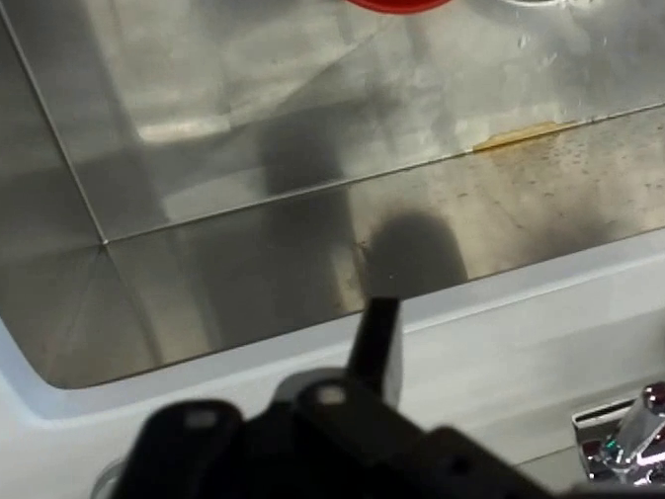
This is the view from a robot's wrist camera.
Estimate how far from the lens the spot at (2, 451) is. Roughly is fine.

Somewhere near 29 cm.

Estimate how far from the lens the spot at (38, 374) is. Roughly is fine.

Somewhere near 29 cm.

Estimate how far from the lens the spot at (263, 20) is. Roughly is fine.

Somewhere near 39 cm.

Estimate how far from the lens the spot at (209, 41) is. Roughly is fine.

Somewhere near 39 cm.

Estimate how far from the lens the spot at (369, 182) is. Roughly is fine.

Somewhere near 43 cm.

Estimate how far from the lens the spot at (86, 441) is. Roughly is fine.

Somewhere near 29 cm.

